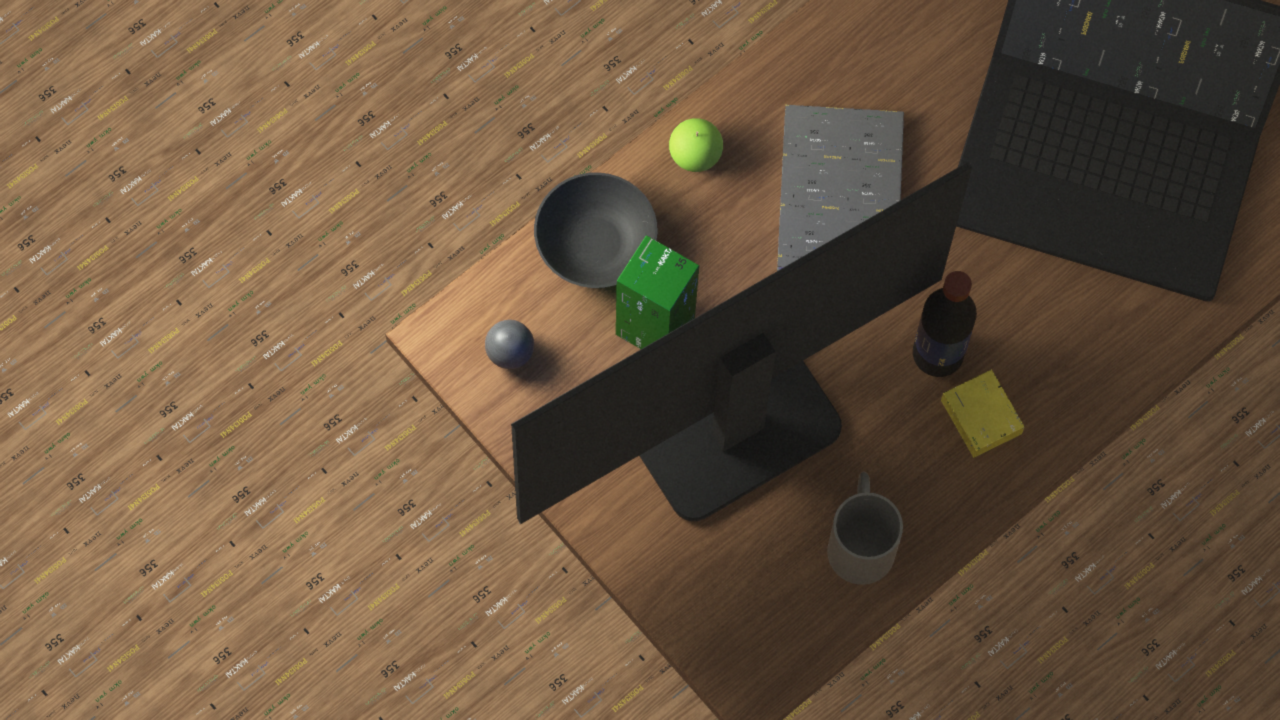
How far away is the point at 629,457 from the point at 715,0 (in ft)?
4.423

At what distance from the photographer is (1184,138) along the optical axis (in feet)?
13.958

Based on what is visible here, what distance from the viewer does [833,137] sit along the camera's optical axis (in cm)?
424.5

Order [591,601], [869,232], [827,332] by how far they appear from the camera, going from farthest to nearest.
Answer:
1. [591,601]
2. [827,332]
3. [869,232]

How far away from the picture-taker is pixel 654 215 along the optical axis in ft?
13.713

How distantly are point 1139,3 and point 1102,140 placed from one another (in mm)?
181

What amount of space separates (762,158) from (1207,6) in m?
0.543

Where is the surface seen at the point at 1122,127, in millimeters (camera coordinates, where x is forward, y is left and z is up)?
(4257, -566, 273)

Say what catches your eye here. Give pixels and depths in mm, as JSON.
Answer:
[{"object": "book", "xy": [835, 173], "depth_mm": 4231}, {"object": "mug", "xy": [864, 536], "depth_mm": 4100}]

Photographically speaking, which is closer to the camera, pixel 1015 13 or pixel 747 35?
pixel 1015 13

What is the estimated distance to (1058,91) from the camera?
427.1cm

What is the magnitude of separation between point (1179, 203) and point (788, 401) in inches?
20.49

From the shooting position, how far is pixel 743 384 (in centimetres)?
392.1

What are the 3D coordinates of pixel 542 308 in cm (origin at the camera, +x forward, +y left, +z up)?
(418.7, 11.3, 5.9)

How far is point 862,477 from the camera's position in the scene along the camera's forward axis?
4.036 metres

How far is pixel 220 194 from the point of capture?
16.754 ft

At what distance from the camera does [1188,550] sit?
4959 mm

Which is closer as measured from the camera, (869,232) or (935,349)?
(869,232)
